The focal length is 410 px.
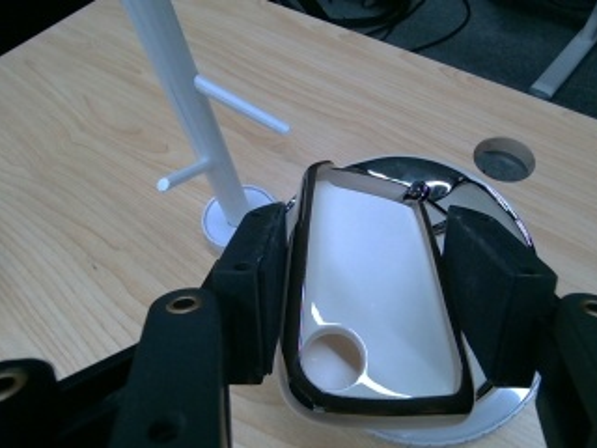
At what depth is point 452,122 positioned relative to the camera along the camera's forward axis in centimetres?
35.4

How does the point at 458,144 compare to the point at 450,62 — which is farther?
the point at 450,62

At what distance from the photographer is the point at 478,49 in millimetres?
1390

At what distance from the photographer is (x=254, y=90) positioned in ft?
1.36

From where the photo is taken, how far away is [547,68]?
1.29 meters

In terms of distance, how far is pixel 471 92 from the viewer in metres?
0.37

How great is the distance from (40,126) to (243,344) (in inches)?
17.67

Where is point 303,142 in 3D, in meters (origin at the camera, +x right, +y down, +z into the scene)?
(0.005, -0.073, 0.367)

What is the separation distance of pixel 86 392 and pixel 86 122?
416mm

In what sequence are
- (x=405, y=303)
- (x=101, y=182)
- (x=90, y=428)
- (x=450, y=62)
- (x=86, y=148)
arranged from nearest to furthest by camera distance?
(x=90, y=428) → (x=405, y=303) → (x=101, y=182) → (x=86, y=148) → (x=450, y=62)

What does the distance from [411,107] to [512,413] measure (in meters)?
0.27

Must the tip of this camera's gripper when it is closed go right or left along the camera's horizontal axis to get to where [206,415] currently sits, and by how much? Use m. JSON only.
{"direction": "left", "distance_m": 0.030}

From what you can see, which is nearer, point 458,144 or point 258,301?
point 258,301

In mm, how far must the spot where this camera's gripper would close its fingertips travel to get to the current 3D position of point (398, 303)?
21

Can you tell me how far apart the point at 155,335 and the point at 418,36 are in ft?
5.40

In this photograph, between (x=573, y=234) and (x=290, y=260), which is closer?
(x=290, y=260)

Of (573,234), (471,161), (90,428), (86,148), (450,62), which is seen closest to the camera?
(90,428)

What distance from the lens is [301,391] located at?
0.256 ft

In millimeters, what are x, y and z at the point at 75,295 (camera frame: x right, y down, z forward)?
(-165, 53, 316)

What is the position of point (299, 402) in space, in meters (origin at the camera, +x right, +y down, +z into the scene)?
(0.000, 0.034, 0.078)

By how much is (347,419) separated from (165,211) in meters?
0.30

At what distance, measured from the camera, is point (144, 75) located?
17.81 inches

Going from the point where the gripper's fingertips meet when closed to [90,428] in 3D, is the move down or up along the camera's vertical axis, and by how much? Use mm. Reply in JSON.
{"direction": "down", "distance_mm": 25}

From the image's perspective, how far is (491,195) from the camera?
0.598 feet

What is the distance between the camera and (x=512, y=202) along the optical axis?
301 millimetres

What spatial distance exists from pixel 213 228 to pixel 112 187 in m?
0.12

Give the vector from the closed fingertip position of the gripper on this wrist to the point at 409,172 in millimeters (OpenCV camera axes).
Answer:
(32, -30, 71)
